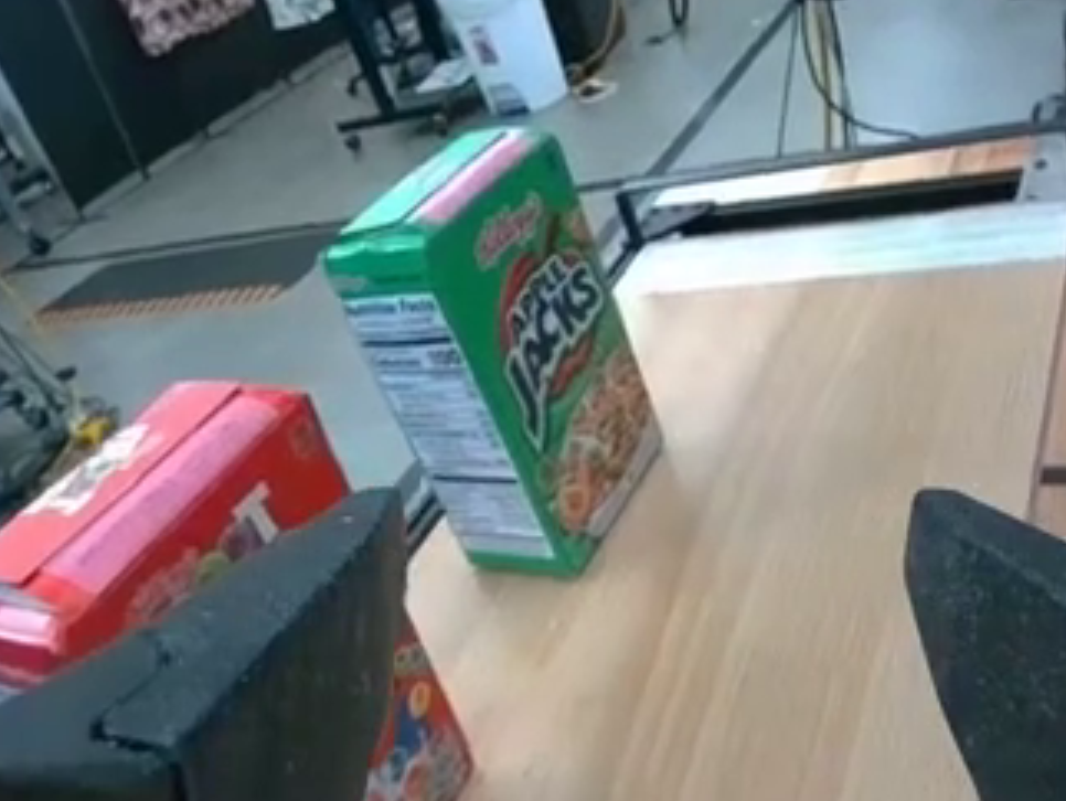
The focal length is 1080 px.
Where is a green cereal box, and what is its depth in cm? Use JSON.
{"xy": [461, 266], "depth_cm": 29.2}
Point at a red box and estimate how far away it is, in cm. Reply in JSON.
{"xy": [210, 474], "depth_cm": 20.7}
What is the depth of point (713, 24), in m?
4.39
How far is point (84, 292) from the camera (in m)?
4.14
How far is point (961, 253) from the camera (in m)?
0.42
